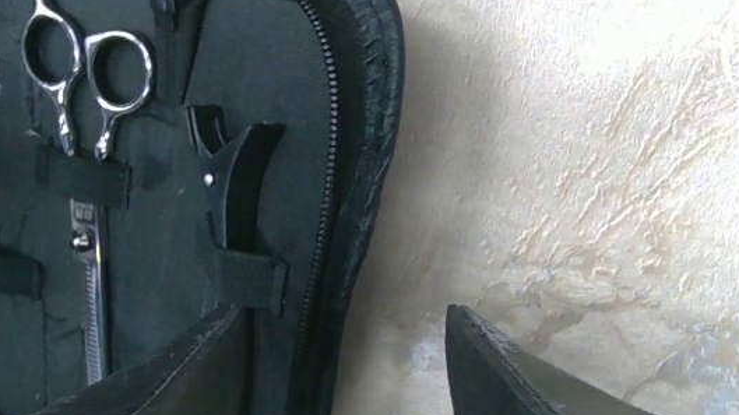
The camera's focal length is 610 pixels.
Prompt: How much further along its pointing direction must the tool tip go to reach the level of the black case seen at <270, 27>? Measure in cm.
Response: Around 7.7 cm

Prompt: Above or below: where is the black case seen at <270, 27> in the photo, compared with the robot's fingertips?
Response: Above

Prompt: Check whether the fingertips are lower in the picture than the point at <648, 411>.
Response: No

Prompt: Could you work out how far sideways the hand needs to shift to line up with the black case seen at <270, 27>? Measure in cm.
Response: Left by 2.2 cm

